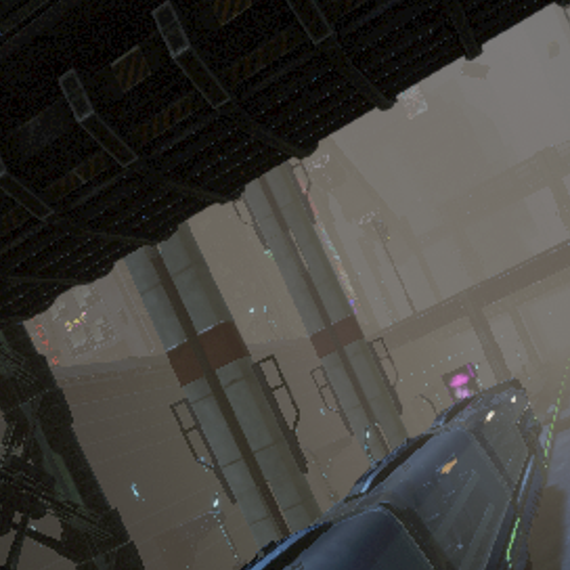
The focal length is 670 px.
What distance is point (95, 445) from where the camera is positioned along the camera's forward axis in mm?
31942

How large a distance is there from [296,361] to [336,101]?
152 feet

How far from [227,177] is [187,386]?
35.9 feet

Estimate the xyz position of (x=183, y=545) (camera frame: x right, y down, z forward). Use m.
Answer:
(-4.61, 12.19, 30.94)

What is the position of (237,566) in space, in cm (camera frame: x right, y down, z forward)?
(-199, 1210, 2796)

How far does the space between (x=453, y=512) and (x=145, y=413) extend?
24.3 metres

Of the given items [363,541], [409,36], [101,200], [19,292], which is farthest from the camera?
[363,541]

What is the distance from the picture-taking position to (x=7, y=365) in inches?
488

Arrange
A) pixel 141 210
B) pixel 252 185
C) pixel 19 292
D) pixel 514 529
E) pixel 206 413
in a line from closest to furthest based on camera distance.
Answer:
pixel 141 210 → pixel 19 292 → pixel 514 529 → pixel 206 413 → pixel 252 185

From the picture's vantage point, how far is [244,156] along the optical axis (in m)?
9.42

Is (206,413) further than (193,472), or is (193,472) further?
(193,472)

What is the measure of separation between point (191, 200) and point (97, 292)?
5020 cm

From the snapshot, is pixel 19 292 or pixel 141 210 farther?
pixel 19 292

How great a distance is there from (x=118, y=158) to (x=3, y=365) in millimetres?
5975

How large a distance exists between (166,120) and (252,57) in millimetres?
1239

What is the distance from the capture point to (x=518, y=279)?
58373mm

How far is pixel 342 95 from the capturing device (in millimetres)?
8859

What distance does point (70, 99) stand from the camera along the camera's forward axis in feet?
27.6

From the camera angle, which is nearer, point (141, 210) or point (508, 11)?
point (508, 11)

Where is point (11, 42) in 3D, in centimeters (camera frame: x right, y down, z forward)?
(-281, -249, 857)

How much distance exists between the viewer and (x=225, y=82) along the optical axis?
26.6ft

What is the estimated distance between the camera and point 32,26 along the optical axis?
333 inches

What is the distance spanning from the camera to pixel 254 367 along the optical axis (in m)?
19.2
